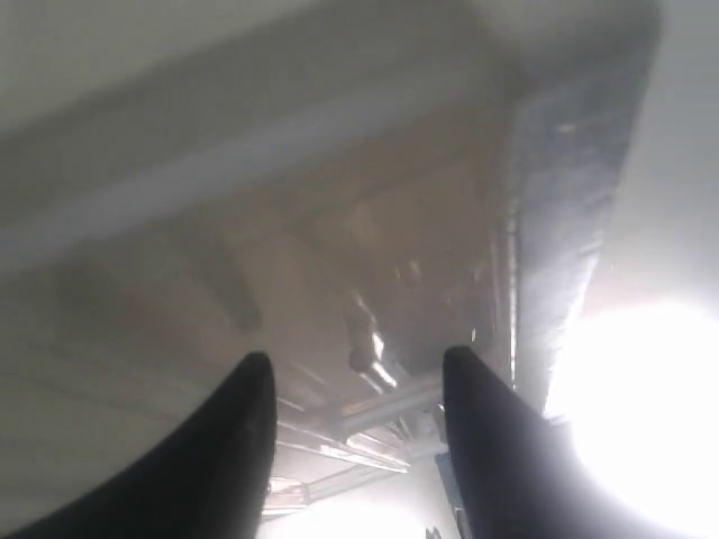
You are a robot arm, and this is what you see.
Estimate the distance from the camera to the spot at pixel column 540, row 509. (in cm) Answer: 6 centimeters
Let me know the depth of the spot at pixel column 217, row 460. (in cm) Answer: 8 centimeters
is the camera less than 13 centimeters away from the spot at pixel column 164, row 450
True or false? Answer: True
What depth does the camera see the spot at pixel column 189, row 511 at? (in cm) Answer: 7 centimeters
